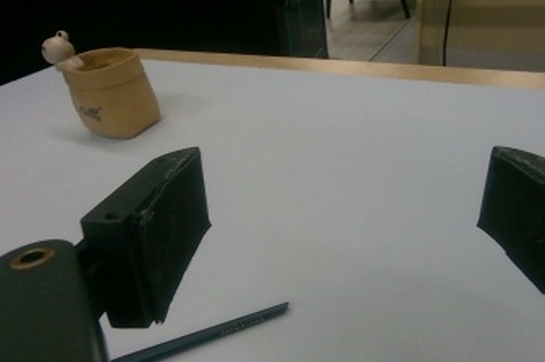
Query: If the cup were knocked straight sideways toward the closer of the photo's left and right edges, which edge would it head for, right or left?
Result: Left
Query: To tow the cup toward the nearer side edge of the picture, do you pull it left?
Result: Yes
